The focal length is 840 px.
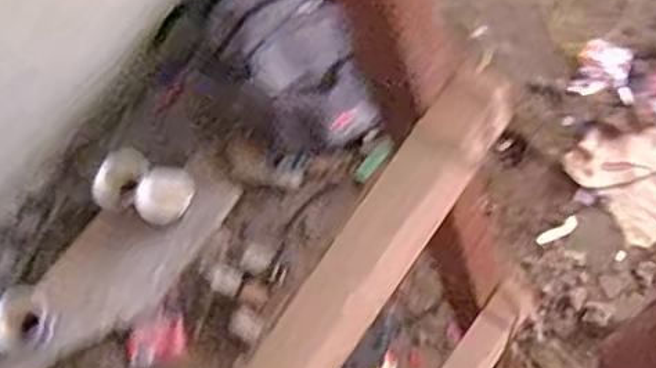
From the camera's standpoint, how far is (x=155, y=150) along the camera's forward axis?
1.337 m

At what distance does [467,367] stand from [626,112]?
0.513 m

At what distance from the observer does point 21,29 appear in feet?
4.246

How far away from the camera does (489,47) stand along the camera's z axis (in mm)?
1439

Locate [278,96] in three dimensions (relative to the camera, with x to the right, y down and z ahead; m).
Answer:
(-0.078, -0.142, 1.380)

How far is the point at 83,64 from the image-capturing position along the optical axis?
1.345 meters

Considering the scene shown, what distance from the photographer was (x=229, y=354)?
134.1 cm

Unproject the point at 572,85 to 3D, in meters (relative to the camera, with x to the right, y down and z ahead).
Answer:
(0.421, -0.171, 1.422)

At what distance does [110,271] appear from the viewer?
1428mm

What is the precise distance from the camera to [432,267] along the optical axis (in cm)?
134.2

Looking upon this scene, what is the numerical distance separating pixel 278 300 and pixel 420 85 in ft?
1.404

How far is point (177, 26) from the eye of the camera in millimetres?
1364

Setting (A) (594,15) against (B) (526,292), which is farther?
(A) (594,15)

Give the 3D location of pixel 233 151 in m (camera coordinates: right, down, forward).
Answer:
(-0.150, -0.052, 1.372)

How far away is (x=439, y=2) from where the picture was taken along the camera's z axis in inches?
55.72

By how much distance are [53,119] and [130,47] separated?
0.537ft

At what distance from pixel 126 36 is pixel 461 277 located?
2.128 ft

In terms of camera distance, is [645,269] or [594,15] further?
[594,15]

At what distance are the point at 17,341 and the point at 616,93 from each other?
1.036 m

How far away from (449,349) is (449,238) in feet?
0.583
